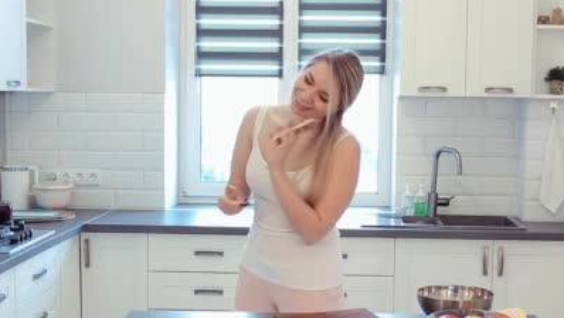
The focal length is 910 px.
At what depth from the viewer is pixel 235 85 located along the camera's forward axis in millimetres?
5104

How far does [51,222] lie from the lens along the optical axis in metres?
4.29

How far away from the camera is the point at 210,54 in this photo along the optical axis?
5018mm

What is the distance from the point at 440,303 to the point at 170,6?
2927 millimetres

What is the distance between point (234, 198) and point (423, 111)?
2.07m

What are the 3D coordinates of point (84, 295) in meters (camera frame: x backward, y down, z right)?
(-4.31, 0.65, -0.93)

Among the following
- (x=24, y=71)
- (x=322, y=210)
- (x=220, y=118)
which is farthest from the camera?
(x=220, y=118)

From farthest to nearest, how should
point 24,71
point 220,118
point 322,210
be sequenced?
point 220,118 → point 24,71 → point 322,210

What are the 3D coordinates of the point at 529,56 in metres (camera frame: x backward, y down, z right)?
(-4.42, -0.51, 1.22)

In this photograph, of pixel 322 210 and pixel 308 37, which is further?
pixel 308 37

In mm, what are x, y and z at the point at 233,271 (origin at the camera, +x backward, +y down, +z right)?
(-4283, 533, -231)

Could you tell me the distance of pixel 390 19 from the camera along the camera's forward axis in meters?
4.96

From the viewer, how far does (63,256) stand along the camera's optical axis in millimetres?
4056

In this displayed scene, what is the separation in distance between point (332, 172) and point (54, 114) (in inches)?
95.5

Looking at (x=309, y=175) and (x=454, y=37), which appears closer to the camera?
(x=309, y=175)

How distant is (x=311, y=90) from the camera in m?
2.75

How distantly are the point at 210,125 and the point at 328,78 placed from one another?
2.48m

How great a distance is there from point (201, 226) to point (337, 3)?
1.51 meters

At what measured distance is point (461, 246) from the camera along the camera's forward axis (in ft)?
13.8

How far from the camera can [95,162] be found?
4789 millimetres

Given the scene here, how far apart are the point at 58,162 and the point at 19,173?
10.3 inches

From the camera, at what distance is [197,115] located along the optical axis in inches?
201
